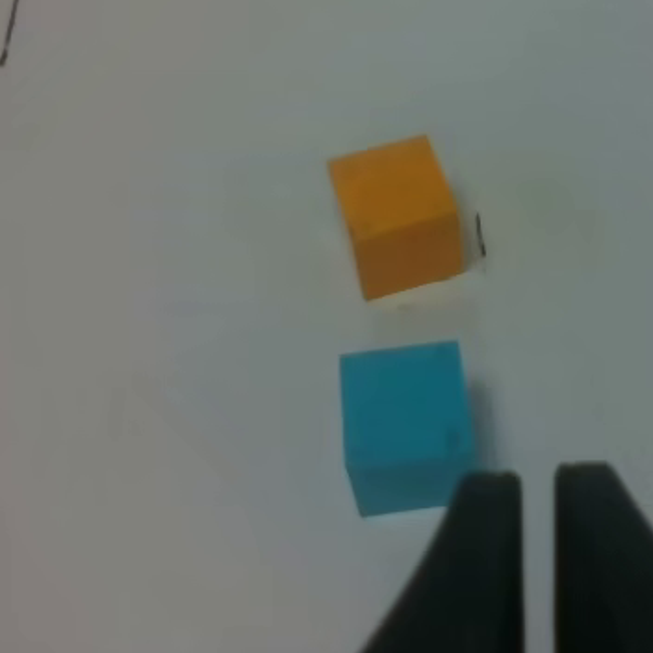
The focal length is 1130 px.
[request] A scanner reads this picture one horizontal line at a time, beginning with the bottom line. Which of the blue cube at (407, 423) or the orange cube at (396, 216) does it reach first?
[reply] the blue cube
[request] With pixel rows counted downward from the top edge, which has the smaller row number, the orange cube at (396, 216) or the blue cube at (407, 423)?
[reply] the orange cube
